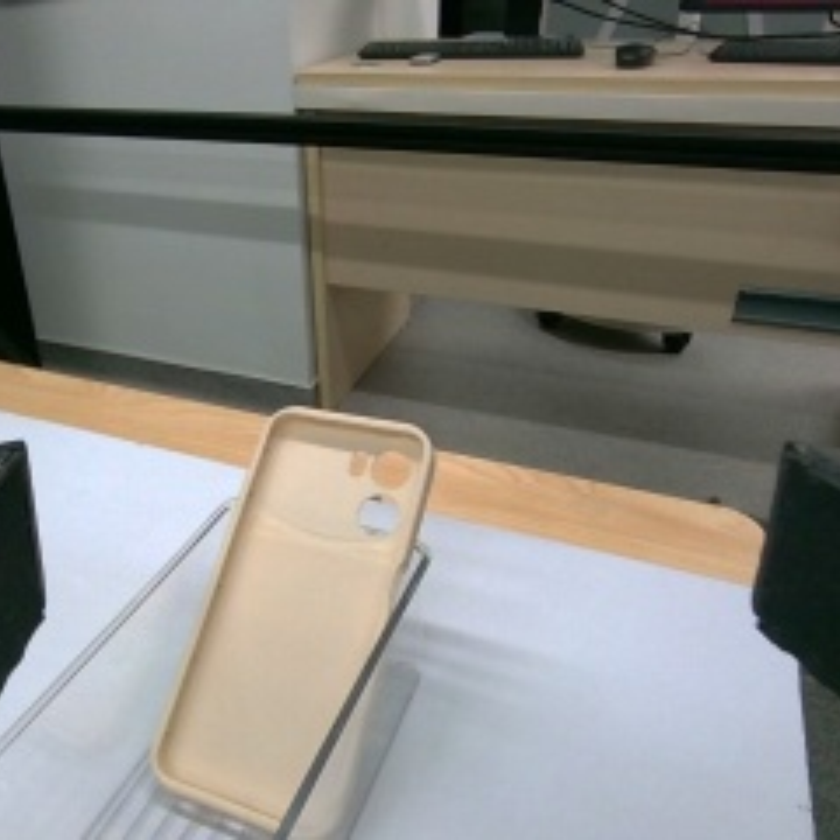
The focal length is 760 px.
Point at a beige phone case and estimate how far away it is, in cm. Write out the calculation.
Position in the image: (327, 516)
Edges: (215, 585), (374, 641)
Size in the image = sqrt((374 - 215)**2 + (641 - 585)**2) = 169 px
Physical size ~ 7.3 cm
Distance = focal length * physical size / size in the image = 760 * 7.3 / 169 = 32.8 cm
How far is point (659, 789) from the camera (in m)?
0.29
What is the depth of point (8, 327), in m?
1.71
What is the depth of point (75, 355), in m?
2.01
